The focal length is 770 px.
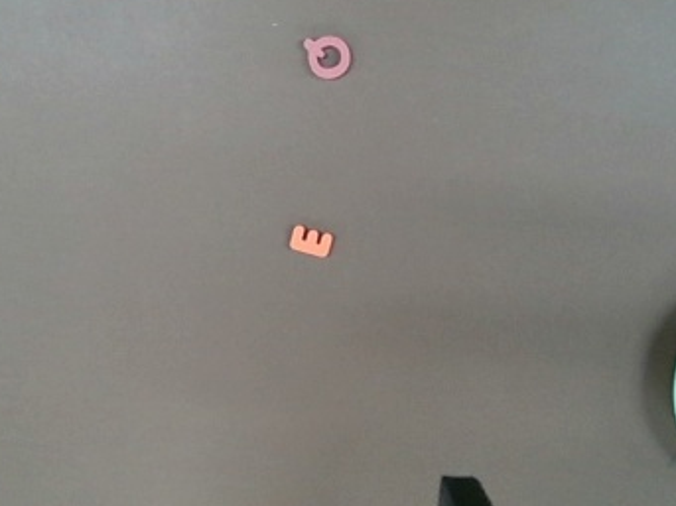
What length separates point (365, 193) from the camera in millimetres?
622

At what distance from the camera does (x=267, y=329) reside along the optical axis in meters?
0.64

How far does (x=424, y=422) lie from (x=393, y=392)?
38mm

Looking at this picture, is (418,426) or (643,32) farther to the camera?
(418,426)

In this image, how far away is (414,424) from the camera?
66.3 cm

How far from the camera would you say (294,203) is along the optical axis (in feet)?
2.04

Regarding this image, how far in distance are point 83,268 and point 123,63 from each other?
173 millimetres

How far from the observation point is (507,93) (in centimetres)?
61.0

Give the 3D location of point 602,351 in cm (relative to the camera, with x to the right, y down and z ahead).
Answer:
(21.5, 8.1, 65.5)

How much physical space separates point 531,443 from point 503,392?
0.05 m

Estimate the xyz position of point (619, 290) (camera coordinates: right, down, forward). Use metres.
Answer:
(0.227, 0.030, 0.645)

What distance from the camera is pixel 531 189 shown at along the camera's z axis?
62.6cm

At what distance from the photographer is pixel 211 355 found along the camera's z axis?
0.65 metres

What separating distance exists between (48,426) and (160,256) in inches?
7.33

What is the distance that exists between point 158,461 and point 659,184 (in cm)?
47.6

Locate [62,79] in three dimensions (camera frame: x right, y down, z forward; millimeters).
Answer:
(-223, -140, 594)

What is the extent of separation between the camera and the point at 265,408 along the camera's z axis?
65.7cm

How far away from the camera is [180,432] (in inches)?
25.93

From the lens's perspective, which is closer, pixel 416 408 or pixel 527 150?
pixel 527 150

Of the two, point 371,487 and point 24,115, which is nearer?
point 24,115

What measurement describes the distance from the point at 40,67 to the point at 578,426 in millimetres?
536
